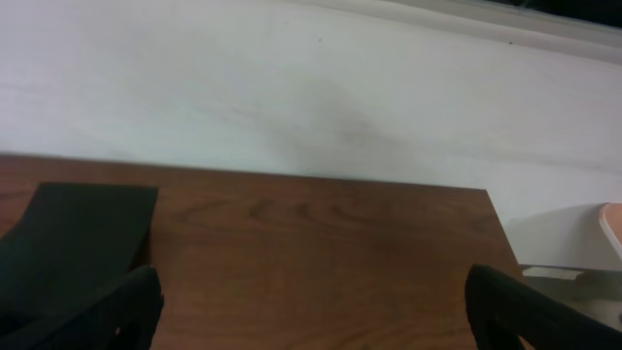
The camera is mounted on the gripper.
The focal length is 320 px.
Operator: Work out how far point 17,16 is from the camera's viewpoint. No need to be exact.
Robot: About 41 cm from the camera.
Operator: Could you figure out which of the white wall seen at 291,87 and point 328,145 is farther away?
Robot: Point 328,145, by depth.
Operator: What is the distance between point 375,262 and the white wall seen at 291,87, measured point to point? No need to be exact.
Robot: Best guess: 36 cm.
